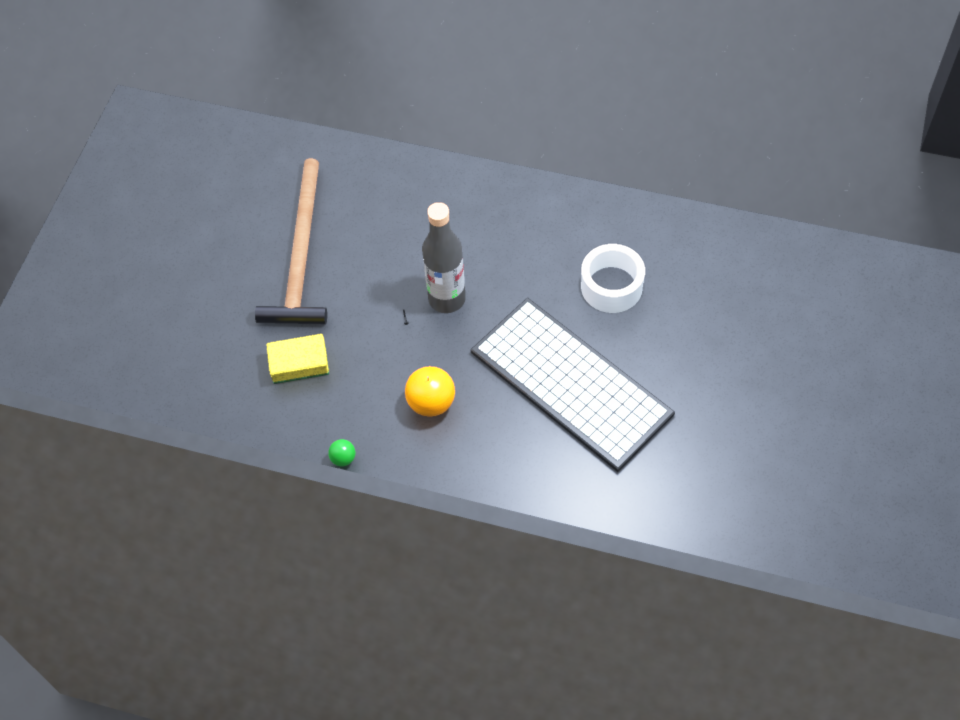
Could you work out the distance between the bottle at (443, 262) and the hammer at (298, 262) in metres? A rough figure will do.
Around 0.3 m
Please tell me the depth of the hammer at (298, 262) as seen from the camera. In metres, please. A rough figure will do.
Around 2.2 m
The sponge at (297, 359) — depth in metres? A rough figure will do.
Around 2.1 m
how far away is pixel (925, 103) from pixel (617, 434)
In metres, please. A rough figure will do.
Around 1.9 m
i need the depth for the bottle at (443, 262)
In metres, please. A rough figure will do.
Around 2.1 m
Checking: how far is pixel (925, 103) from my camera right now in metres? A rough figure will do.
Around 3.5 m
